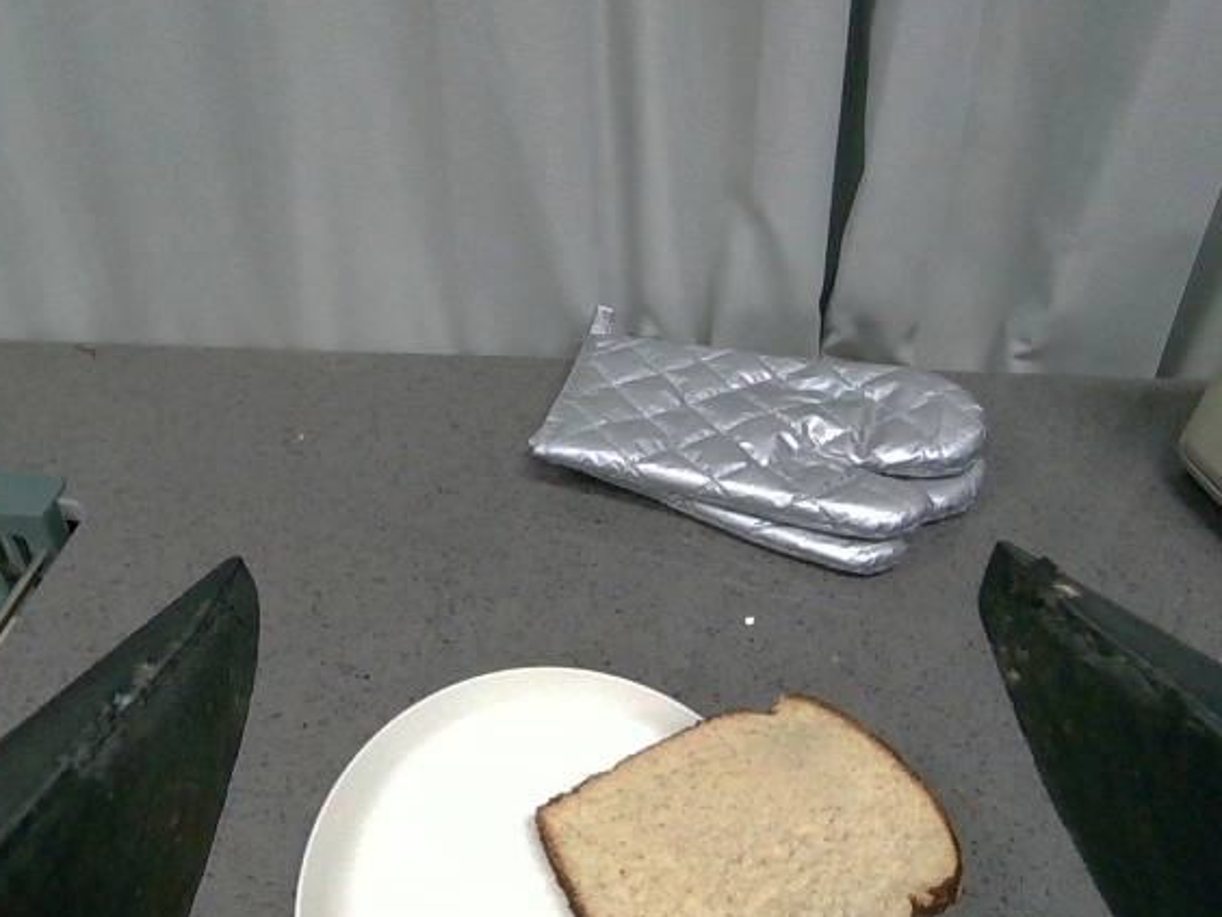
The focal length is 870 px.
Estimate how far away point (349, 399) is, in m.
0.60
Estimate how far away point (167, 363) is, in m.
0.63
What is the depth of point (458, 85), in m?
0.55
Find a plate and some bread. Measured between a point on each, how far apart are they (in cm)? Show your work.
Plate: pixel (425, 840), depth ≈ 34.3 cm
Bread: pixel (781, 818), depth ≈ 32.3 cm
Gap across the image ≈ 13.7 cm
Depth gap = 34.3 - 32.3 = 2.0 cm
Distance = sqrt(gap across the image^2 + depth gap^2) = sqrt(13.7^2 + 2.0^2) = 13.8 cm
